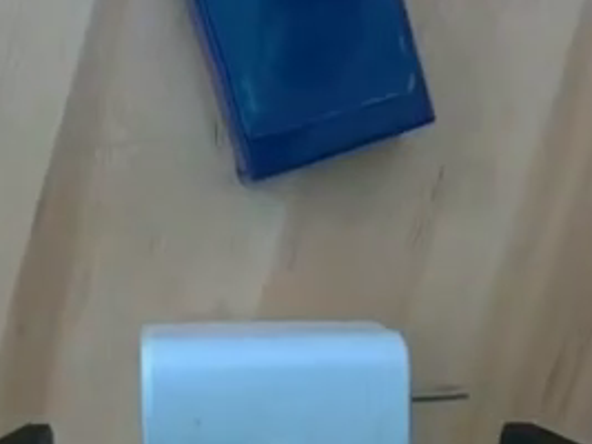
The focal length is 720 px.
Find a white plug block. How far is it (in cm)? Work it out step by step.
Position in the image: (273, 436)
Edge pixels: (143, 440), (409, 440)
Size in the image = 409 - 143 = 266 px
Physical size ≈ 4.3 cm
Depth = focal length · physical size / size in the image = 720 · 4.3 / 266 = 11.6 cm
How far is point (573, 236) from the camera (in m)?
0.142
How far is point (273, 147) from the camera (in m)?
0.118
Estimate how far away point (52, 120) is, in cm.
12.8
